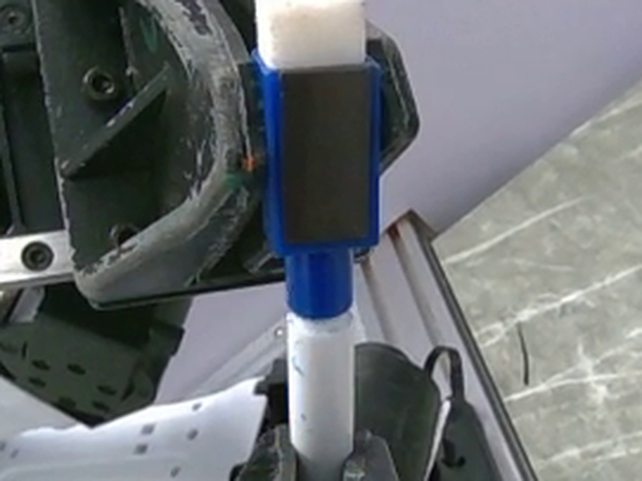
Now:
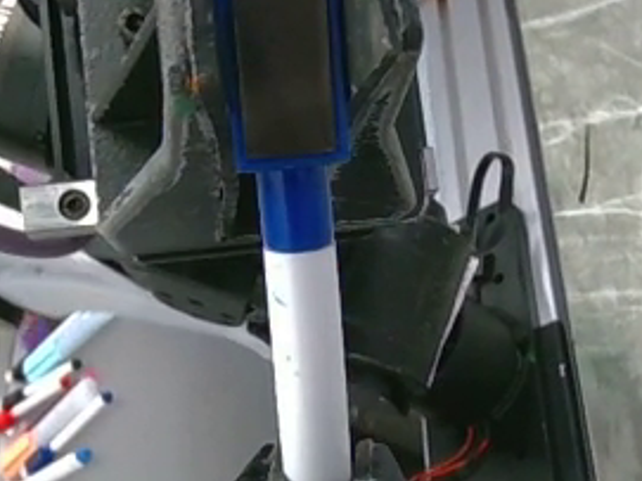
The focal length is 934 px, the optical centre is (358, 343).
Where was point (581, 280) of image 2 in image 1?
[541, 448]
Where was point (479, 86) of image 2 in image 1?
[411, 316]
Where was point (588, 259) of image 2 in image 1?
[544, 429]
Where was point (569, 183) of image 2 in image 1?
[512, 372]
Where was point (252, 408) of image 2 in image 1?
out of view
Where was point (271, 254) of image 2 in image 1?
moved
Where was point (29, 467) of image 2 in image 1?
out of view
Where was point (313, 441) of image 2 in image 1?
moved
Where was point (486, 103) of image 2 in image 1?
[420, 327]
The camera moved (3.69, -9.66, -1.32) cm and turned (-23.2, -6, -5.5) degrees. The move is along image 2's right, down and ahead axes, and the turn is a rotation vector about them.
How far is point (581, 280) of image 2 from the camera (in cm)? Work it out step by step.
Match in image 1: (541, 448)
Lens distortion: small
Without the rotation = (541, 448) rotated by (23.2, 6, 5.5) degrees = (662, 83)
Shift in y = 83 - 280 = -197 px
Pixels from centre = 83 - 343 = -260 px
Depth = (focal length * move down - pixels from centre * move ahead) / shift = (934 * (-9.66) - (-260) * (-1.32)) / (-197) = (-9022.44 - 343.2) / (-197) = -9365.64 / (-197) = 47.5 cm
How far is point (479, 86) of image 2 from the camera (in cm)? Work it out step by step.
Match in image 1: (411, 316)
Lens distortion: small
Without the rotation = (411, 316) rotated by (23.2, 6, 5.5) degrees = (544, -81)
Shift in y = -81 - 86 = -167 px
Pixels from centre = -81 - 343 = -424 px
Depth = (focal length * move down - pixels from centre * move ahead) / shift = (934 * (-9.66) - (-424) * (-1.32)) / (-167) = (-9022.44 - 559.68) / (-167) = -9582.12 / (-167) = 57.4 cm
